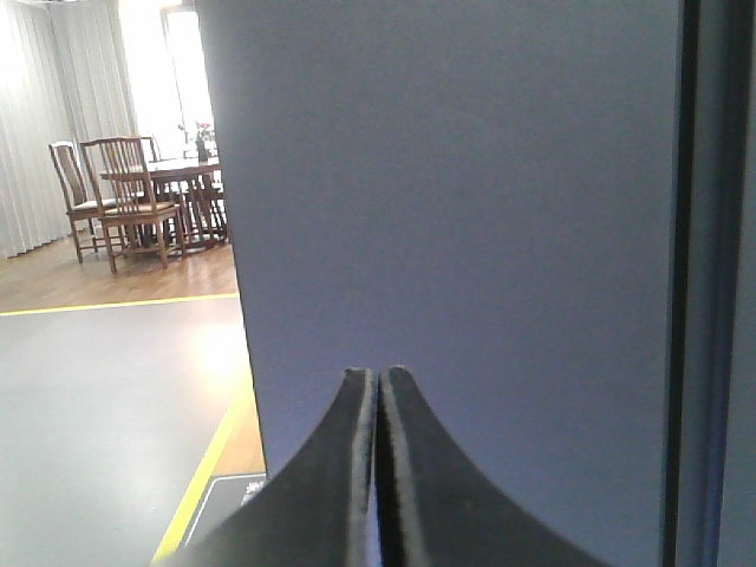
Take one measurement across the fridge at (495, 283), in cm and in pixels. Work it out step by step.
Physical size ≈ 37.5 cm
Edges: (240, 283), (666, 283)
Size in pixels = 666 - 240 = 426 px
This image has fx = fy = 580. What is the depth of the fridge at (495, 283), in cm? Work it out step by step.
Distance = focal length * physical size / size in pixels = 580 * 37.5 / 426 = 51.1 cm
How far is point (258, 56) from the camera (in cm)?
47.7
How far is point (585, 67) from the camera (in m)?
0.470
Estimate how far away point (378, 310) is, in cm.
52.9
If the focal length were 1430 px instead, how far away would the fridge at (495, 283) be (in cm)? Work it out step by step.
Distance = focal length * physical size / size in pixels = 1430 * 37.5 / 426 = 125.9 cm
